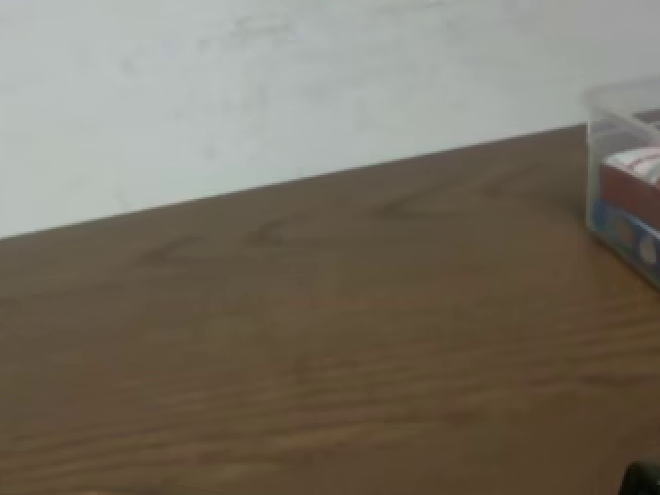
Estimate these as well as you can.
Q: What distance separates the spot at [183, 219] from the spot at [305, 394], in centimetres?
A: roughly 27.0 cm
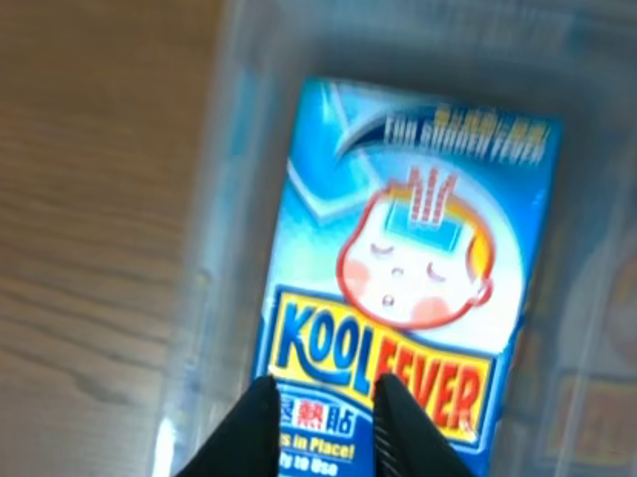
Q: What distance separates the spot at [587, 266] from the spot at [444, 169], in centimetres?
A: roughly 8.9 cm
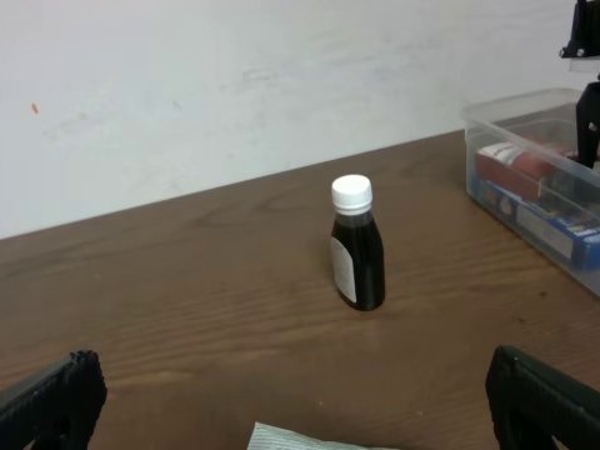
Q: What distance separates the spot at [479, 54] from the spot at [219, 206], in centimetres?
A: roughly 44.2 cm
